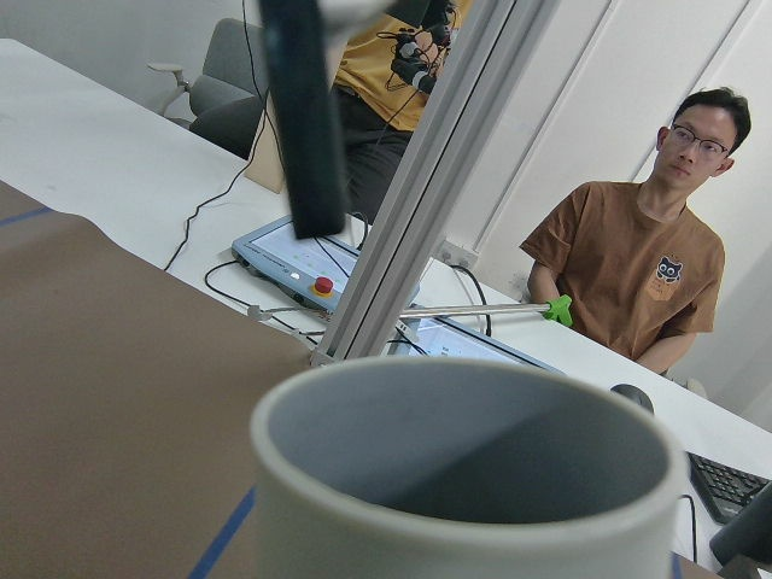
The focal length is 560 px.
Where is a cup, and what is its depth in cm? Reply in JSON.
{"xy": [405, 467], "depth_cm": 15.0}
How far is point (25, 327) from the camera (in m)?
0.496
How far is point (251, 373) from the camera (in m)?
0.563
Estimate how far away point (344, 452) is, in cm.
14.2
